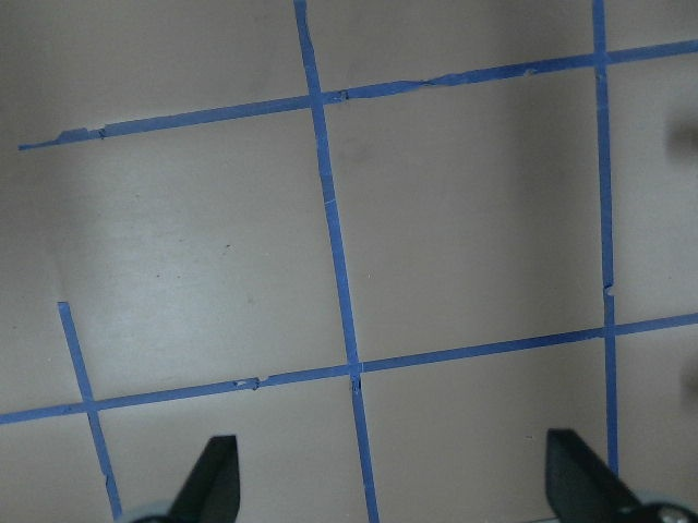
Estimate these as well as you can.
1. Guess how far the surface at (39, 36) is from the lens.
403 mm.
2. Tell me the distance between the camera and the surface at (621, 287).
460 mm.
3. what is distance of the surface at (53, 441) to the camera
469 mm.
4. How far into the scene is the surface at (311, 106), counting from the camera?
418 mm.
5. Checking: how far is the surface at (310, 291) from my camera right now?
450 mm.
